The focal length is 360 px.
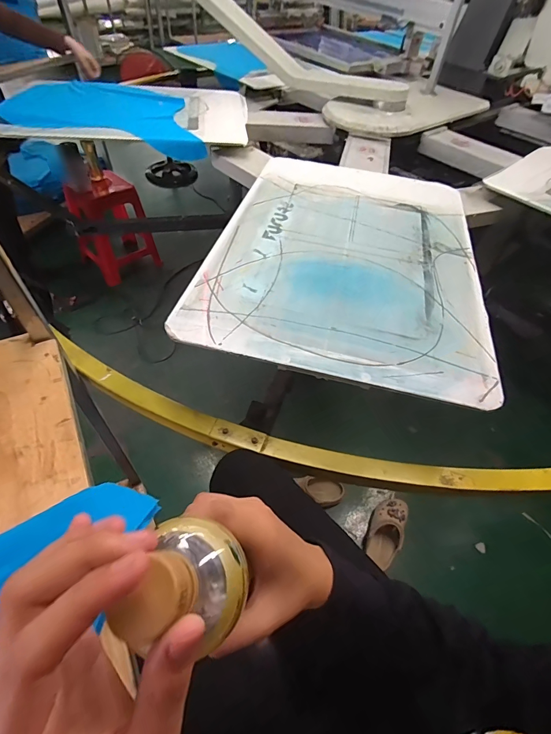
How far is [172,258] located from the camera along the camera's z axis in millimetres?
2113

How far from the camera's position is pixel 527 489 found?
63.4 centimetres

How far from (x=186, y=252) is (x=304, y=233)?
4.636 ft

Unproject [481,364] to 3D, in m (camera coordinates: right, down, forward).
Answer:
(0.371, -0.005, 0.644)

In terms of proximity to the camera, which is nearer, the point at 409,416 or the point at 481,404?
the point at 481,404

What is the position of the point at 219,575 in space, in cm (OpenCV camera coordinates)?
(-2.6, 9.8, 16.8)

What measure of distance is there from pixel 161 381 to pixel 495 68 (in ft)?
6.58

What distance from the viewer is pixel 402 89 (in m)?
1.38

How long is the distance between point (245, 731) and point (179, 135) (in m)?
1.45

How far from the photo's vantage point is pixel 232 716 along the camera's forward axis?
1.314 feet

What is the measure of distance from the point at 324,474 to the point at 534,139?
6.466 ft

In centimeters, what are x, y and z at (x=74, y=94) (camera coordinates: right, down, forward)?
(-78.3, -105.9, 139.3)

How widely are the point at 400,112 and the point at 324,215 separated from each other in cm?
84.6

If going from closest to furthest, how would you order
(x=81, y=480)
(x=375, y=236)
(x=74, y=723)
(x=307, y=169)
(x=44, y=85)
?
(x=74, y=723) < (x=81, y=480) < (x=375, y=236) < (x=307, y=169) < (x=44, y=85)

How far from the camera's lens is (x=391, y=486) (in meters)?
0.64

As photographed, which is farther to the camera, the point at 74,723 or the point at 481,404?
the point at 481,404

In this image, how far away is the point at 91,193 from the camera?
1747 millimetres

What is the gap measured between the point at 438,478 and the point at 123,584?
0.64 meters

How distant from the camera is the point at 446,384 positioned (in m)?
0.61

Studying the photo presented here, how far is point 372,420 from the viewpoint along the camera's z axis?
1604mm

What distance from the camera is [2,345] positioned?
2.075 feet

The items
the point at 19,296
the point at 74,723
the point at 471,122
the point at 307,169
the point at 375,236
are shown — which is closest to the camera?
the point at 74,723

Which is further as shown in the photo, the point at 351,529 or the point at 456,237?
the point at 351,529
